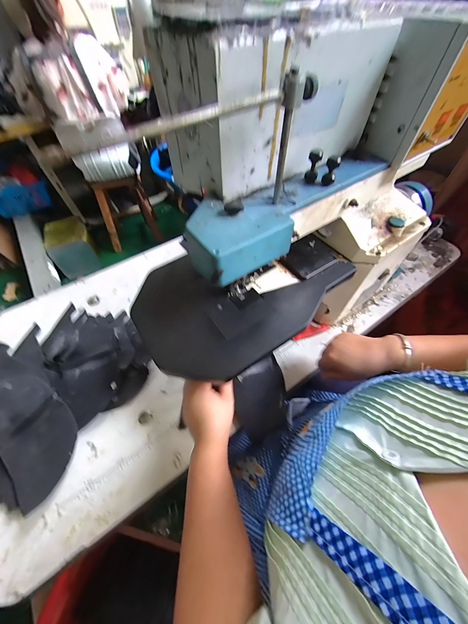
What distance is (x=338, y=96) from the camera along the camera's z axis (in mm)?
299

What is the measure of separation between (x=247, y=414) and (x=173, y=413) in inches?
5.42

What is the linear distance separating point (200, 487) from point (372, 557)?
0.197 m

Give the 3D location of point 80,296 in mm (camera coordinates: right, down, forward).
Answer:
(-396, -41, 604)

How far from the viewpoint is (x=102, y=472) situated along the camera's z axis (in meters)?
0.391

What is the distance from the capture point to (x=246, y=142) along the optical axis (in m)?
0.266

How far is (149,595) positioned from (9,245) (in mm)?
2231

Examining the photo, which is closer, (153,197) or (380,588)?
(380,588)

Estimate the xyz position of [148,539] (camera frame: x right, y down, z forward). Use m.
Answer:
(-0.222, 0.589, 0.607)

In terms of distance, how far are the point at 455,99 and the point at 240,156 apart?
34.5 cm

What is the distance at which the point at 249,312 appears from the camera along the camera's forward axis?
0.346m

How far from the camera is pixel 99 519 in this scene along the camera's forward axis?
0.356 m

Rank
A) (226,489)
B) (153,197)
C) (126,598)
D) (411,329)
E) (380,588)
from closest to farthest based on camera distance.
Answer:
(380,588), (226,489), (126,598), (411,329), (153,197)

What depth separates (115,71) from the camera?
4.497ft

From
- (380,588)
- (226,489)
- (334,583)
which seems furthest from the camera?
(226,489)

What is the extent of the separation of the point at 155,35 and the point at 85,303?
526mm

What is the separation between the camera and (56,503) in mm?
365

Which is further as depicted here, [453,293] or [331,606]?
[453,293]

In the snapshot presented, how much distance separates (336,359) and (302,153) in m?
0.303

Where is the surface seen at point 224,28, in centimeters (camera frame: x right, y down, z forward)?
(-0.8, -24.9, 20.6)

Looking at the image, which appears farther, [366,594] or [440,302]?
[440,302]

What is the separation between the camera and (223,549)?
251mm

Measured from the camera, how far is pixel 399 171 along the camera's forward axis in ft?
1.210
